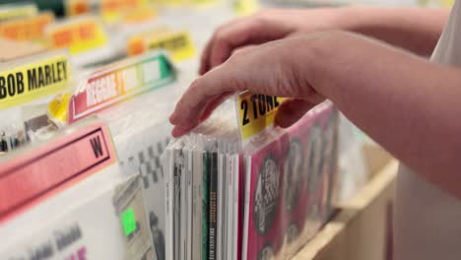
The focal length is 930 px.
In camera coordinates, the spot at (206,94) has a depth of 80.0cm.
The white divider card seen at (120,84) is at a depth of 92.1cm.
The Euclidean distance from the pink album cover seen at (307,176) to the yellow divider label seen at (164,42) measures 32.5cm.
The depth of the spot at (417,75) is 71.1cm.
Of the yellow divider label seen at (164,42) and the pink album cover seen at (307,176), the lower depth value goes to the pink album cover.
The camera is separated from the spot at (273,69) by 77.0cm.
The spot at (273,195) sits 85.8cm from the camera.
